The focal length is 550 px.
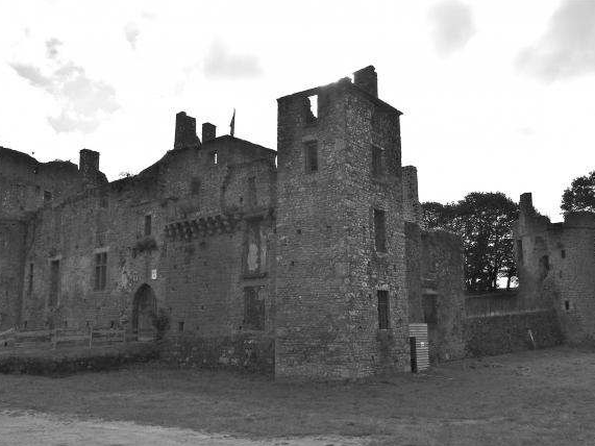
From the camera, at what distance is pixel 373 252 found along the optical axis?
20614 millimetres

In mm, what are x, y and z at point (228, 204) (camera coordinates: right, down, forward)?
(-3165, -841, 25401)

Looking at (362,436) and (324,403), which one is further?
(324,403)

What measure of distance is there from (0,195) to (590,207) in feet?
150

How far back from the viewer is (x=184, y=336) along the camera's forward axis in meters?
24.7

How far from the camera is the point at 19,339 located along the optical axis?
2860cm

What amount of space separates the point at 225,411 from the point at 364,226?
9.11 metres

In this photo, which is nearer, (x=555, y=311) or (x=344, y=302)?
(x=344, y=302)

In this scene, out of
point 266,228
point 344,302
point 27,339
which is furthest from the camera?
point 27,339

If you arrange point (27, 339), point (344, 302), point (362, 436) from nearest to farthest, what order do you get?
point (362, 436), point (344, 302), point (27, 339)

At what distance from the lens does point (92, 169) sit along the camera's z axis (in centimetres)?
3830

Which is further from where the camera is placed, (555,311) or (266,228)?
(555,311)

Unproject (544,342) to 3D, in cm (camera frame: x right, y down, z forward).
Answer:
(1644, 794, 3701)

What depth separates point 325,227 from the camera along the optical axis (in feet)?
64.7

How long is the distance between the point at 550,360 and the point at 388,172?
589 inches

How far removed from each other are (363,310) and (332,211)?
144 inches

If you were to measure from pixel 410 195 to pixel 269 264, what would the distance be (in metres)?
9.22

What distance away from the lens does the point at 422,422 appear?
12414 millimetres

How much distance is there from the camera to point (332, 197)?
1978 cm

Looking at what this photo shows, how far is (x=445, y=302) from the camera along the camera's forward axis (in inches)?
1083

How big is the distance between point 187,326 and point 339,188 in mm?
10086

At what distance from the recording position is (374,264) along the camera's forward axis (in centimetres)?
2057

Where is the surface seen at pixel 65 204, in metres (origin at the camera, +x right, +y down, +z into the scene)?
(-14.31, -1.13, 33.89)
